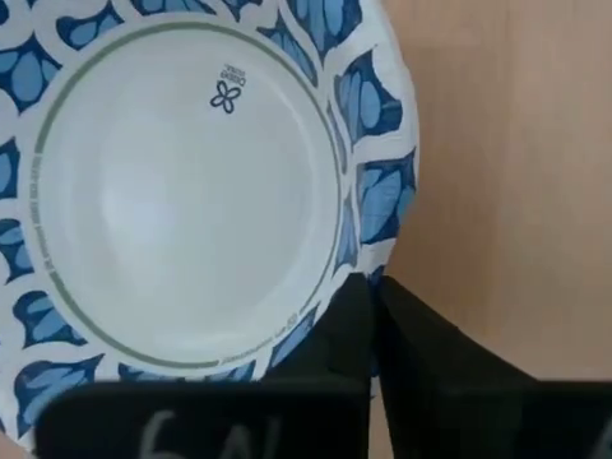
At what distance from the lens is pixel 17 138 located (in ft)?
0.496

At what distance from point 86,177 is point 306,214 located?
0.083 metres

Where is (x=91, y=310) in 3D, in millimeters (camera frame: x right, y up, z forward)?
(-78, -30, 157)

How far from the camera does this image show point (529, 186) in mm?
125

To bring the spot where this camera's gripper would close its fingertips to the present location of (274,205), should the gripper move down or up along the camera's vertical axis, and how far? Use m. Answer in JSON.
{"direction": "up", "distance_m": 0.027}

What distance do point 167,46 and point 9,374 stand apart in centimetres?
12.0

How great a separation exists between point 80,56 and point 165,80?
3.0 cm

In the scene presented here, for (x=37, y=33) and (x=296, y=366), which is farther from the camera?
(x=37, y=33)

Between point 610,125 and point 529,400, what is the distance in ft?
0.375

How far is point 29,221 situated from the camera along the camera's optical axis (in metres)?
0.155

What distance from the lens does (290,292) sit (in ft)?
0.473

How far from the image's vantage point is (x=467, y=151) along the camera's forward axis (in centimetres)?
13.0

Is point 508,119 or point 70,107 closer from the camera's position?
point 508,119

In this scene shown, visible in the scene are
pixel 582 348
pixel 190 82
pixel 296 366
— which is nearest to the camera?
pixel 296 366

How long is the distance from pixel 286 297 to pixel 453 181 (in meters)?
0.069

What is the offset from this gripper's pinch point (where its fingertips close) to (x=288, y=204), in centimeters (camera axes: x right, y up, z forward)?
(-2.5, 2.7, 3.5)

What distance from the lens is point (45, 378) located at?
144mm

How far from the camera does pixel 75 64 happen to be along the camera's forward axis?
0.148 m

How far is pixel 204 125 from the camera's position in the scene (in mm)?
146

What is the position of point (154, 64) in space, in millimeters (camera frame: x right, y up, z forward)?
(-51, 57, 146)

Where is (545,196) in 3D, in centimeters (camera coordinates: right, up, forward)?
(7.5, 1.0, 12.4)

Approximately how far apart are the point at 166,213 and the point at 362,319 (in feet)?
0.326

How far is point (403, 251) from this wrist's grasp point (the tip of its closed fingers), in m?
0.037

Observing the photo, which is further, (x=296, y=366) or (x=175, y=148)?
(x=175, y=148)

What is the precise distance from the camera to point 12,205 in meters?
0.153

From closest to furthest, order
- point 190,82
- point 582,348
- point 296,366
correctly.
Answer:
point 296,366 < point 582,348 < point 190,82

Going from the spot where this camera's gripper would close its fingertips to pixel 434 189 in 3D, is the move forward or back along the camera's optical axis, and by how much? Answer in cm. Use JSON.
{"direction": "forward", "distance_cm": 2.7}
